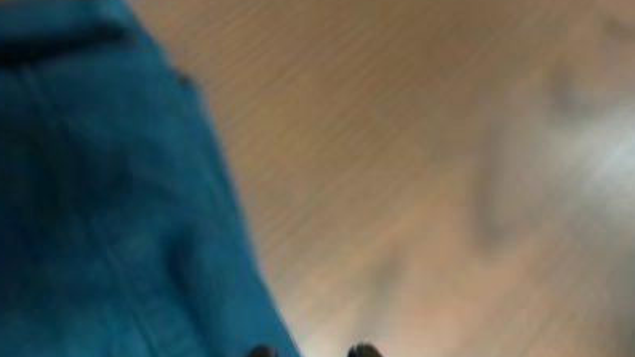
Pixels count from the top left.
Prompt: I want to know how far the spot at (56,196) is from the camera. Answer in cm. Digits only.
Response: 18.0

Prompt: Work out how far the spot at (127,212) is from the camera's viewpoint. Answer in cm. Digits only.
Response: 18.9

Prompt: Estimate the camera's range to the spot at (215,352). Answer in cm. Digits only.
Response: 19.5

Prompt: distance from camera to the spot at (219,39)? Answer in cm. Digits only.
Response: 21.7

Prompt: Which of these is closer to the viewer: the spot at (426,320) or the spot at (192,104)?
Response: spot at (192,104)

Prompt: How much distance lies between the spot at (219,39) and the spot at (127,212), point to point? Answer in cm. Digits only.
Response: 8.1

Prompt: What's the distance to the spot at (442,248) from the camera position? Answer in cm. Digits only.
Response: 25.0

